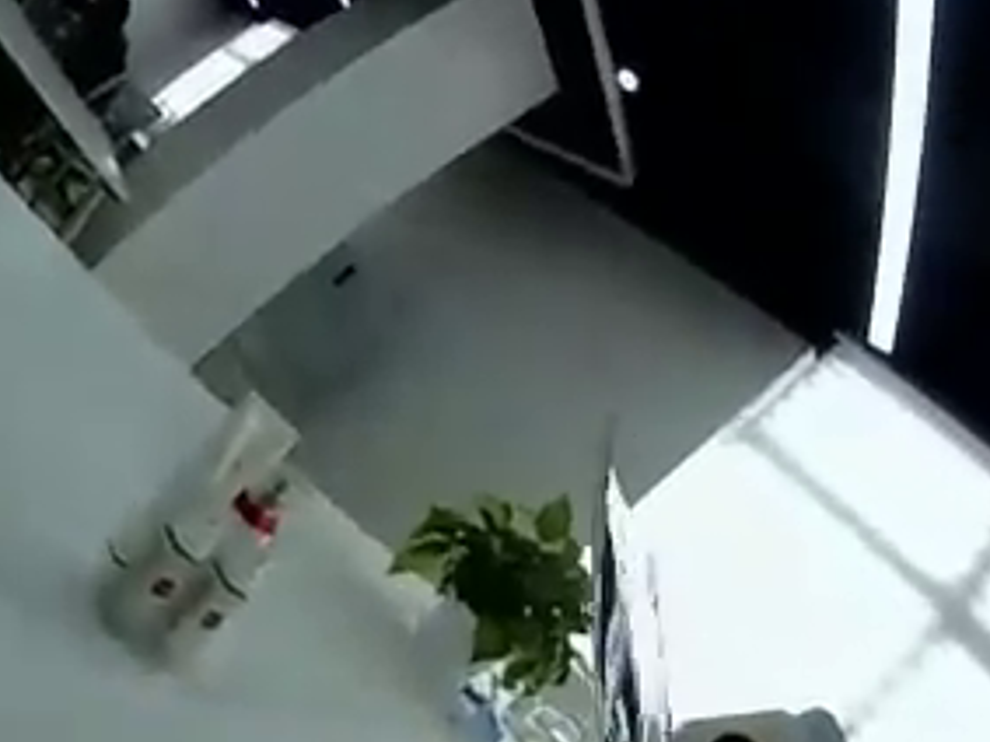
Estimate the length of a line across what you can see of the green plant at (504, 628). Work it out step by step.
Physical span ≈ 34.1 cm
Endpoints: (474, 509), (521, 696)
Apparent span = √((521 − 474)² + (696 − 509)²) = 193 px
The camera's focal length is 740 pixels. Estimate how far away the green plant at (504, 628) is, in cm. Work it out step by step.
Distance from the camera = focal length × physical span ÷ apparent span = 740 × 34.1 ÷ 193 = 130.7 cm
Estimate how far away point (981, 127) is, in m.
1.969
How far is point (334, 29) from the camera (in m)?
2.572
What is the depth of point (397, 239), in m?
3.698
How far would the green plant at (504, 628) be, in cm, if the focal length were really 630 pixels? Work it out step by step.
Distance from the camera = focal length × physical span ÷ apparent span = 630 × 34.1 ÷ 193 = 111.3 cm
